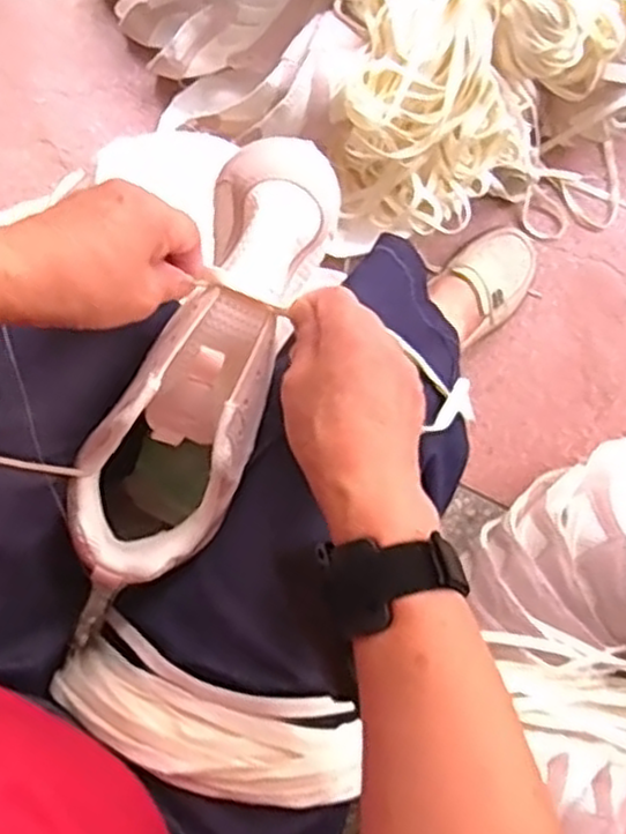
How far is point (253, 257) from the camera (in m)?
0.399
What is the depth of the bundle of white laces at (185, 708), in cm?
41.8
